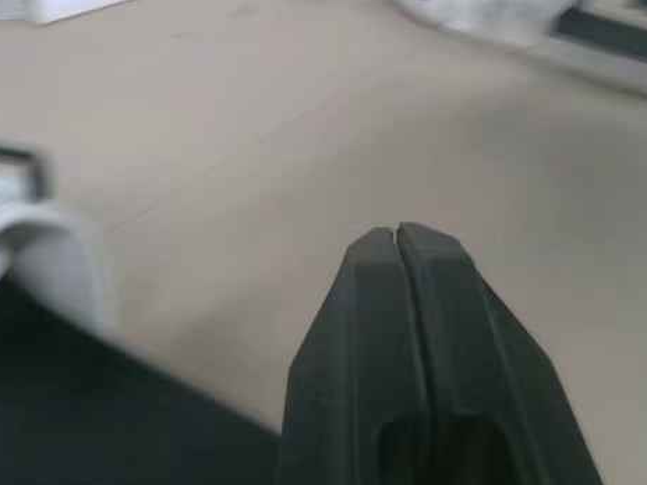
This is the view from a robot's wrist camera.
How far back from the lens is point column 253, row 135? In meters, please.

0.303 meters, roughly.

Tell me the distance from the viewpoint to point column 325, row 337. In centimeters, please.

That's 6.8 centimeters.

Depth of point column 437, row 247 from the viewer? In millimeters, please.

It's roughly 77 millimeters from the lens.

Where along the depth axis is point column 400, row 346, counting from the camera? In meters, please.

It's 0.063 meters away.

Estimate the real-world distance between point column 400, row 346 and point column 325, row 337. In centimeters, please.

Looks like 1.0 centimeters.

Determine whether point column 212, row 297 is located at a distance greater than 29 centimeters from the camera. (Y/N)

N.

